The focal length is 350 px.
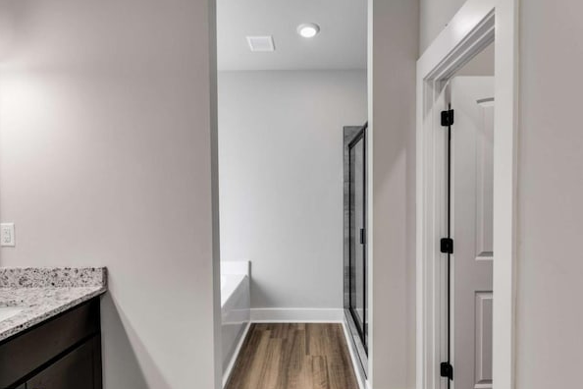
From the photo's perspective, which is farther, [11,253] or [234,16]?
[234,16]

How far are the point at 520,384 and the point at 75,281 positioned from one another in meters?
1.90

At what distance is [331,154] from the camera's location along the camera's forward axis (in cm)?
368

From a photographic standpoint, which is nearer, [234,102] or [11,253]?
[11,253]

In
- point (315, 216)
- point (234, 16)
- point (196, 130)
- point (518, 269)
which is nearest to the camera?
point (518, 269)

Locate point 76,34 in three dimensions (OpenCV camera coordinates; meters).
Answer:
(-1.06, -0.78, 1.76)

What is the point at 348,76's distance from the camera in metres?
3.66

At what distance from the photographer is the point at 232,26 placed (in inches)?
109

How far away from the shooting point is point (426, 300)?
74.9 inches

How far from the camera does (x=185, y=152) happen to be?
1743 millimetres

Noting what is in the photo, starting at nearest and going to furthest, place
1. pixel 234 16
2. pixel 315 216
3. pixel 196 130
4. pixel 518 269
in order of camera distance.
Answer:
1. pixel 518 269
2. pixel 196 130
3. pixel 234 16
4. pixel 315 216

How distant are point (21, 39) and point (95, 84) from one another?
0.42 meters

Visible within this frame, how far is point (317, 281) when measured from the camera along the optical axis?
3694 millimetres

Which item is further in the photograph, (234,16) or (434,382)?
(234,16)

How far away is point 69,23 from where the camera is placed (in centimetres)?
176

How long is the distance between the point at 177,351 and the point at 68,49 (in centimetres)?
158

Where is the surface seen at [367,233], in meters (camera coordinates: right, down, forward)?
(0.53, 0.27, 2.43)

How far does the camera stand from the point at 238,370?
2.69m

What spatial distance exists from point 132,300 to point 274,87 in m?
2.60

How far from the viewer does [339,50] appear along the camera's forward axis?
3.21m

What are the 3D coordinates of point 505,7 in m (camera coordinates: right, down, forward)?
(0.66, -0.57, 1.08)

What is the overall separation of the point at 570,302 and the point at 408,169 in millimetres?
1244

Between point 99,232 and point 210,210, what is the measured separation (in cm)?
57
